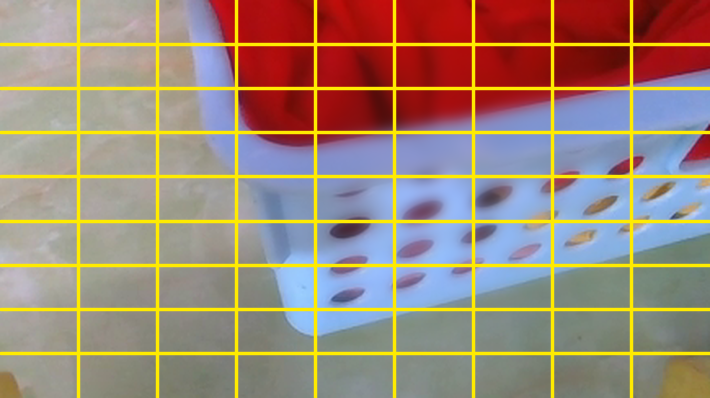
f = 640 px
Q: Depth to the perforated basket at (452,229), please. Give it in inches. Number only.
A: 5
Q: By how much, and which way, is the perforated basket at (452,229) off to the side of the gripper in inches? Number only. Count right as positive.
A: +1
